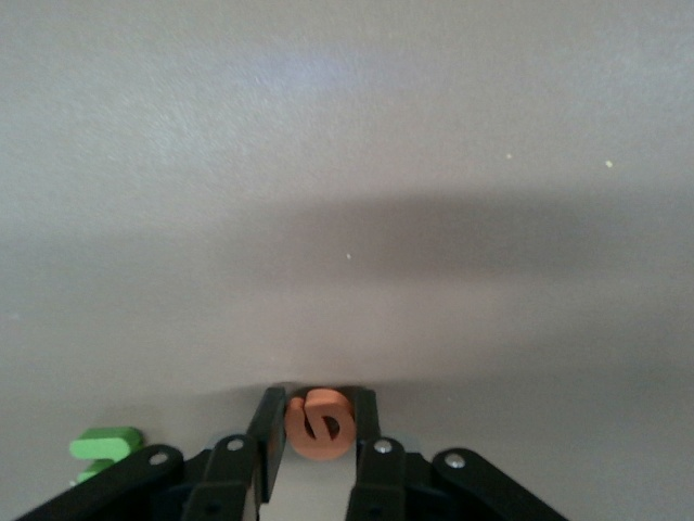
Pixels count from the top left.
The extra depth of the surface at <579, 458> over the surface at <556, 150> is 2.3 cm.
